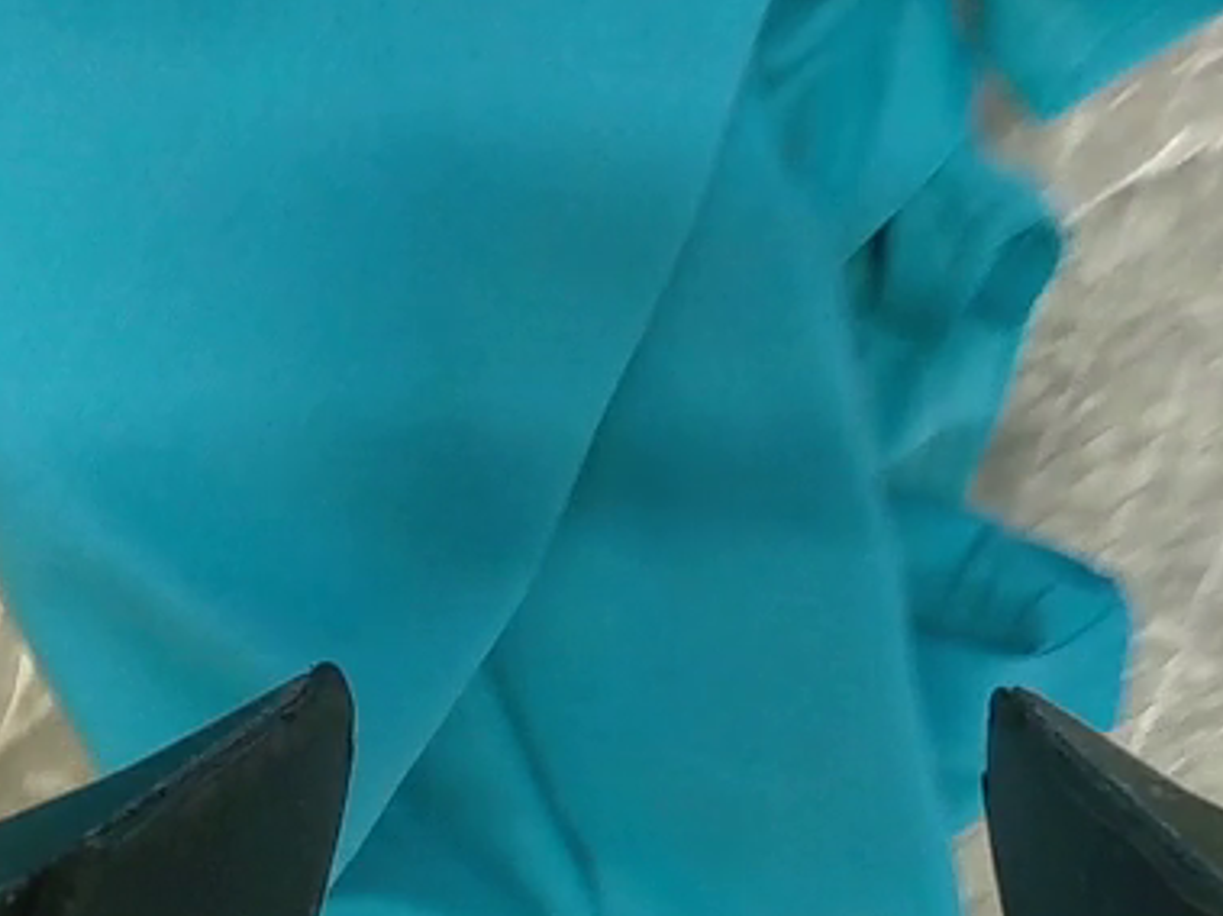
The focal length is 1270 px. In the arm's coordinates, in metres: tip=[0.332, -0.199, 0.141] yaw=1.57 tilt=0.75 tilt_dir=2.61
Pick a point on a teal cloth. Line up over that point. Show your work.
Teal cloth: pixel (472, 269)
Where the gripper would land: (494, 559)
Offset right in the picture ≈ -0.002 m
Offset up in the picture ≈ 0.048 m
Picture right, in the arm's axes = (cos(yaw), sin(yaw)) = (cos(1.57), sin(1.57)) = (0.001, 1.000)
Picture up, in the arm's axes = (-sin(yaw), cos(yaw)) = (-1.000, 0.001)
Move = offset right · picture right + offset up · picture up = -0.002 · (0.001, 1.000) + 0.048 · (-1.000, 0.001) = (-0.048, -0.002) m
Goal = tip + move = (0.332, -0.199) + (-0.048, -0.002) = (0.284, -0.201) m
Length of the move = √((-0.048)² + (-0.002)²) = 0.048 m
Lined up before the move (within 0.02 m)? 0.048 ≥ 0.02, so no
